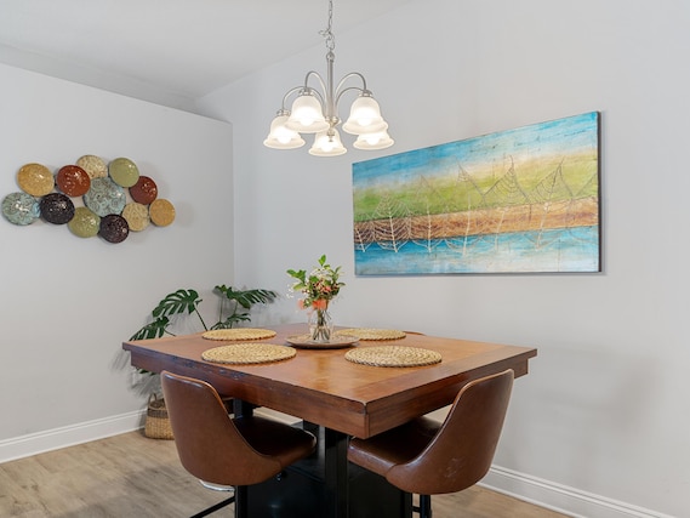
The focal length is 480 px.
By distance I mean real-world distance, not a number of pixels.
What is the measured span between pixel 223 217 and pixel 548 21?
2.80m

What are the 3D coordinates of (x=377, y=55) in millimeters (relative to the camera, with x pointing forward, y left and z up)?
(3038, -205, 1277)

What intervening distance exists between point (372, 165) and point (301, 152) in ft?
2.38

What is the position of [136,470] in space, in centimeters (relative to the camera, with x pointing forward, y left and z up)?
(277, 120, -121)

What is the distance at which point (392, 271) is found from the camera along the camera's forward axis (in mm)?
2951

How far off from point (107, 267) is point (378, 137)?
7.57 feet

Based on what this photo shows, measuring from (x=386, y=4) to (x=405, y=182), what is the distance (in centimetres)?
106

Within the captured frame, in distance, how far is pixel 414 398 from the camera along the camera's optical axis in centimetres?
135

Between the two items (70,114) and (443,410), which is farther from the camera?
(70,114)

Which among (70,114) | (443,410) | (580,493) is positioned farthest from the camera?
(70,114)

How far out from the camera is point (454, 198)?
2653 mm

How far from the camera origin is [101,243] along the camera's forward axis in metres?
3.39

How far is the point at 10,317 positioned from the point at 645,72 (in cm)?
365

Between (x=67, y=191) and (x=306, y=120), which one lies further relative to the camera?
(x=67, y=191)

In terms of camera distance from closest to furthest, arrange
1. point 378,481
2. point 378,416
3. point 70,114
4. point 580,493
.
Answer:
point 378,416 < point 378,481 < point 580,493 < point 70,114

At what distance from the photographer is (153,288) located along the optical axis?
3675mm

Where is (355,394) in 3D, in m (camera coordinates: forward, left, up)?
(1.26, -0.03, -0.35)

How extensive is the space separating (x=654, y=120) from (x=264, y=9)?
218cm

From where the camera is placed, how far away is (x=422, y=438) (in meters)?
1.72

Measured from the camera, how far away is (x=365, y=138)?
223cm

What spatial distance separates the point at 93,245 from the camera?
3355 mm

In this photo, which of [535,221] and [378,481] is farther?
[535,221]

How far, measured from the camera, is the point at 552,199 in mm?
2289
